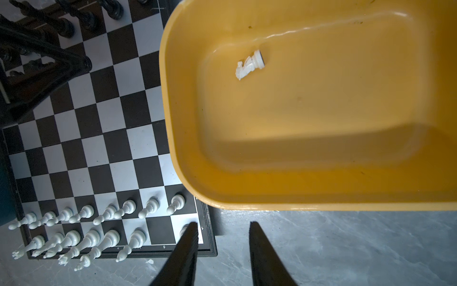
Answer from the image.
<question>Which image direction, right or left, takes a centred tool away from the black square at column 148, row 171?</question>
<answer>right</answer>
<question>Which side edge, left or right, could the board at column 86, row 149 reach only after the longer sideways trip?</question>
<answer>right</answer>
